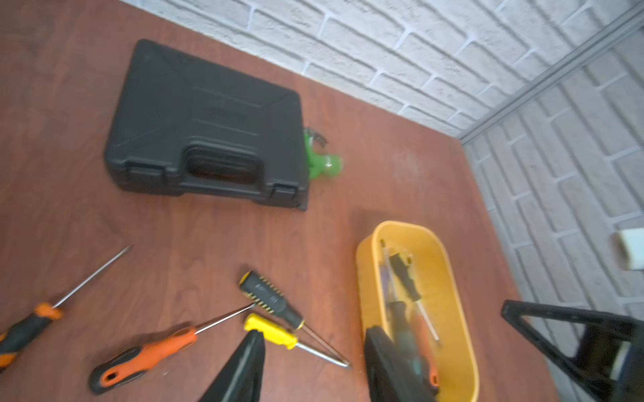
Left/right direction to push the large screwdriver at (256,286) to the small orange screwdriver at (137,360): left.
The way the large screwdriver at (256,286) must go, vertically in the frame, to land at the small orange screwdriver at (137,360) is down.
